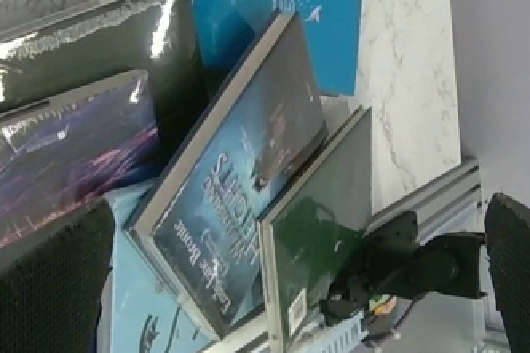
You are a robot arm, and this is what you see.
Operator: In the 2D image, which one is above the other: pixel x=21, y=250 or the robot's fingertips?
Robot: the robot's fingertips
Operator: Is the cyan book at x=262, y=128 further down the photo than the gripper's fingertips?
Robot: no
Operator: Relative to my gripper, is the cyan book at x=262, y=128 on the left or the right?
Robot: left
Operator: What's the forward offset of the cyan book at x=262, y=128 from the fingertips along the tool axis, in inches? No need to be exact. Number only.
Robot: 9
